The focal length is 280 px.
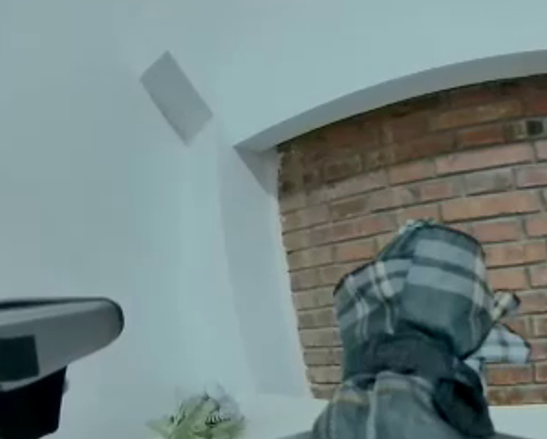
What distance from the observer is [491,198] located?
0.493 m

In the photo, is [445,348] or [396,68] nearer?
[445,348]

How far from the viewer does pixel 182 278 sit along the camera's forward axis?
79.4 centimetres

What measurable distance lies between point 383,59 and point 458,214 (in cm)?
38.8

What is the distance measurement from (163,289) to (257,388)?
0.349 metres

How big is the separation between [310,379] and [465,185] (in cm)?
71.2

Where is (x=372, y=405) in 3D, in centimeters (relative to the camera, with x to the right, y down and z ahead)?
(2.5, 5.4, 6.6)

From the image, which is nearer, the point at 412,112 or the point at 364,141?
the point at 412,112

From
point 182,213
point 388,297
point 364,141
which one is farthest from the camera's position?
point 182,213

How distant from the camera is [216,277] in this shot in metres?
0.749

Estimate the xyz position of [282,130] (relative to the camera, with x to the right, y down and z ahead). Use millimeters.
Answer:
(16, -232, 769)

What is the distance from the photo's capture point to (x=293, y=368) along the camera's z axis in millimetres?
760

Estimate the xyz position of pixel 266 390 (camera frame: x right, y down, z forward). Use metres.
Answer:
(-0.051, 0.441, 0.674)

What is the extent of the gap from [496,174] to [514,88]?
230mm

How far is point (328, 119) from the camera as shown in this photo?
715 mm

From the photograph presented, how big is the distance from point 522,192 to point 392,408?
0.639m

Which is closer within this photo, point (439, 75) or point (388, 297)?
point (388, 297)

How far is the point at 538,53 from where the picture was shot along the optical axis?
35.9 cm

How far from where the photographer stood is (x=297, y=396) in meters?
0.727

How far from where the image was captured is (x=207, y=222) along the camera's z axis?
0.789 metres

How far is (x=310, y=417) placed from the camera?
44.6cm

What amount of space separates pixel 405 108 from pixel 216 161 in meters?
0.500

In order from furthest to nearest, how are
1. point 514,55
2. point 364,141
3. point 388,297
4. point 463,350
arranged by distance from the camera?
point 364,141 > point 514,55 > point 388,297 > point 463,350
